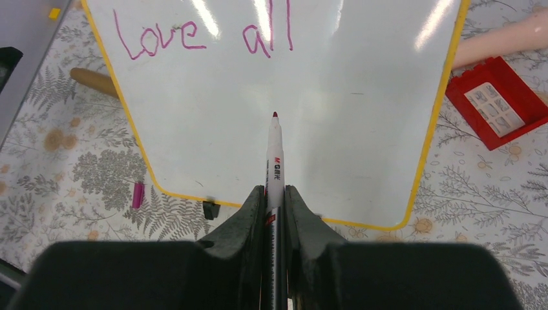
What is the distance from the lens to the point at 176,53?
0.283m

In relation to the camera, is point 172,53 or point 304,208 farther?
point 172,53

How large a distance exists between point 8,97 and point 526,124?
915mm

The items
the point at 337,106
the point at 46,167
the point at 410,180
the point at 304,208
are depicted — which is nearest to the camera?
the point at 304,208

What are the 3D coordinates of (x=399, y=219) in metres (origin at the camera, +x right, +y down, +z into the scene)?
(0.142, 0.071, 0.322)

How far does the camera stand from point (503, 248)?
12.82 inches

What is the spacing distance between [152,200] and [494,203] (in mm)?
479

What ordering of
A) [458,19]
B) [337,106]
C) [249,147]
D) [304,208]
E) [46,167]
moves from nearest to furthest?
[304,208], [458,19], [337,106], [249,147], [46,167]

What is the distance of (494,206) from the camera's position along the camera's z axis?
337 millimetres

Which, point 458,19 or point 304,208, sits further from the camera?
point 458,19

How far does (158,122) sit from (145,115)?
0.019 metres

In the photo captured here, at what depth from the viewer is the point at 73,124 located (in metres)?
0.524

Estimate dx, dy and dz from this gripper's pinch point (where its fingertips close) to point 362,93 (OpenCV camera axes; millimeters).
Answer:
(79, -78, 105)

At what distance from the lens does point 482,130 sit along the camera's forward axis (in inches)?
13.56

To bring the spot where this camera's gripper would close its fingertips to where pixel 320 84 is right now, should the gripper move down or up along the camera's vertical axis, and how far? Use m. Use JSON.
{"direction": "up", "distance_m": 0.087}

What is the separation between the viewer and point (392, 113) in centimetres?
25.7

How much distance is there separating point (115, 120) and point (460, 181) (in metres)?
0.556

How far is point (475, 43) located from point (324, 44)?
250mm

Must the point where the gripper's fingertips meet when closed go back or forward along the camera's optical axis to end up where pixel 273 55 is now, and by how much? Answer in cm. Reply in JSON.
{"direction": "forward", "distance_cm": 10.8}

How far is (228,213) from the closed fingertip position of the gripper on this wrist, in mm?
281

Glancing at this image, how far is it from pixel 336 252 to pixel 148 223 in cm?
46.5

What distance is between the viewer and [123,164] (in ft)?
1.565

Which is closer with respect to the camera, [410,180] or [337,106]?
[337,106]

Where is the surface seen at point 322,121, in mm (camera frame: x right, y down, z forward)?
(46, -37, 281)

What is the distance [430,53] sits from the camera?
0.729 ft

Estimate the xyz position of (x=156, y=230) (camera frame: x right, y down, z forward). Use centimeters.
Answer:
(-18.9, 11.3, 43.5)

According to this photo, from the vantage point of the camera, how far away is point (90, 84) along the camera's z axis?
50.5 cm
